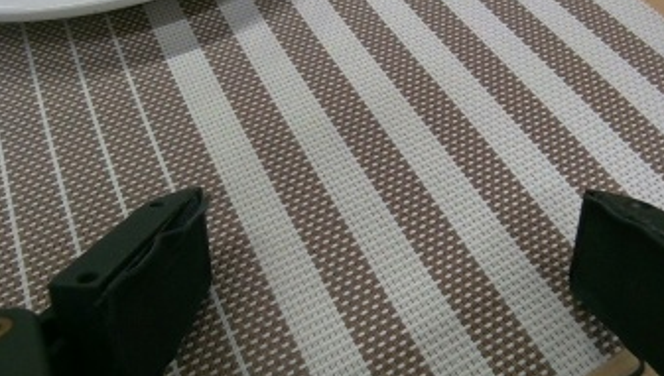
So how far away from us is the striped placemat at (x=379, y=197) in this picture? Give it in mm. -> 109 millimetres.
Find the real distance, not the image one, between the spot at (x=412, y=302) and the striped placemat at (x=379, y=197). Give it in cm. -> 2.7 centimetres.
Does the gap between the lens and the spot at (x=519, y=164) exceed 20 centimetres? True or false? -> False.
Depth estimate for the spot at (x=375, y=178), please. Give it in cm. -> 11.1 centimetres.
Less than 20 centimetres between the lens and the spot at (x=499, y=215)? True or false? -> True.
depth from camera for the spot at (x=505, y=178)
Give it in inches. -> 4.3 inches.
